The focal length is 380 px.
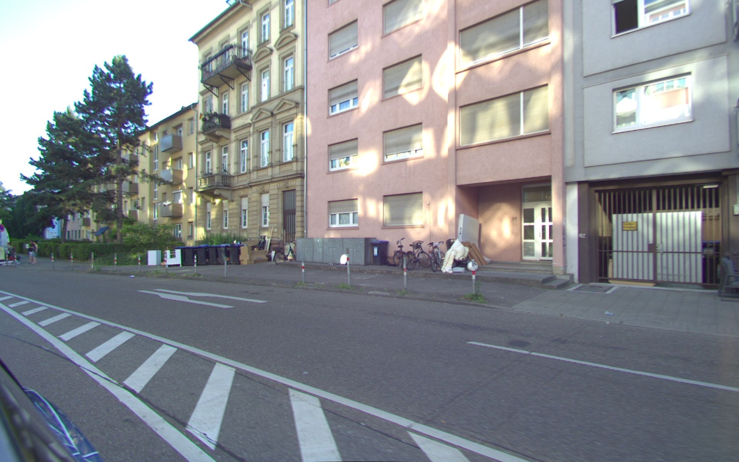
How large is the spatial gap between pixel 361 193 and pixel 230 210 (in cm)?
1247

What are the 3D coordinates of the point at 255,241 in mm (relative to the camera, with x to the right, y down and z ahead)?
(-6464, 699, 22895)

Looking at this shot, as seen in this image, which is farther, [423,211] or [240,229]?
[240,229]

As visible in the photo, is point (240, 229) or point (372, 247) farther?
point (240, 229)

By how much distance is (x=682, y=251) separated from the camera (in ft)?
35.7

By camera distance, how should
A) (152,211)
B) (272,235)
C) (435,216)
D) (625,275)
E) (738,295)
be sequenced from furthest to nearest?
1. (152,211)
2. (272,235)
3. (435,216)
4. (625,275)
5. (738,295)

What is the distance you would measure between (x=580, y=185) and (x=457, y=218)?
4.23 metres

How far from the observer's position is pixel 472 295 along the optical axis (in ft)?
32.8

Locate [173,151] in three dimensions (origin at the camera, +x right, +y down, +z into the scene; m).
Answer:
(-15.92, -6.40, 32.19)

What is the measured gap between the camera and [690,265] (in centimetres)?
1076

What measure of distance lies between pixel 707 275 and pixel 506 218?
6.21 m

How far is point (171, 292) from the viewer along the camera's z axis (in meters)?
12.0

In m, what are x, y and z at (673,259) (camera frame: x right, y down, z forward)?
(8.89, 0.83, 11.02)

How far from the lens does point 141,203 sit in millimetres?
38668

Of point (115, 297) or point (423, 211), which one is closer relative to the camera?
point (115, 297)

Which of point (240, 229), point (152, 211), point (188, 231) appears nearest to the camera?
point (240, 229)

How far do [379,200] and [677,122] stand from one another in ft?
35.1

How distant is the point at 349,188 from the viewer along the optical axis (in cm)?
1892

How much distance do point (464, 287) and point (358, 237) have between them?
7.60 metres

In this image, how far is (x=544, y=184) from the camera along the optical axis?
569 inches

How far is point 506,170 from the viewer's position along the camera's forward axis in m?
13.3

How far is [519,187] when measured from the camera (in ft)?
48.8

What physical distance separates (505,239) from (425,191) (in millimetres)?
3685
